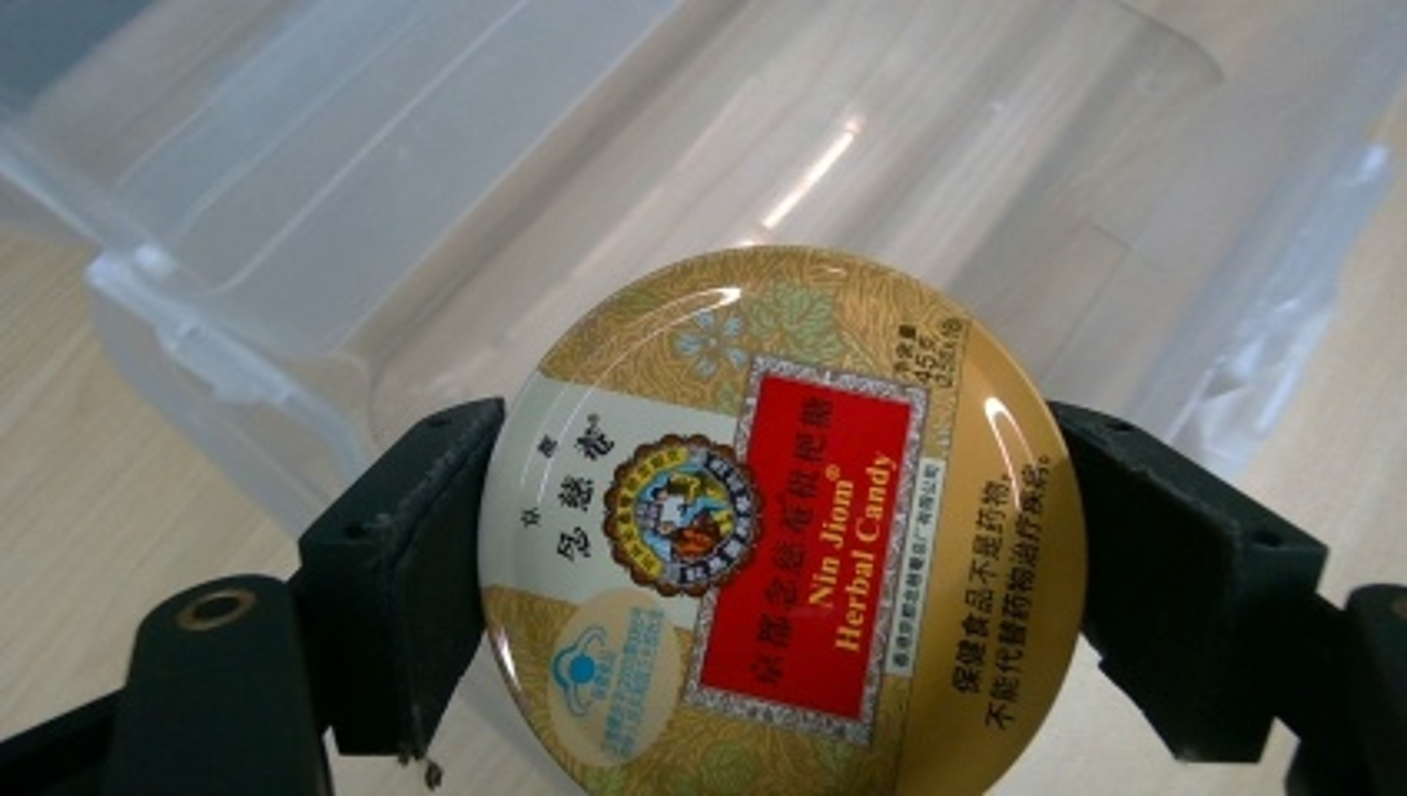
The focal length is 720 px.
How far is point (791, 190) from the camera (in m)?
0.259
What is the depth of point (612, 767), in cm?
7.5
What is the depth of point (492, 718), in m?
0.208
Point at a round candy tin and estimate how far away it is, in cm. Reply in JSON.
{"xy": [784, 545], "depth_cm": 7.6}
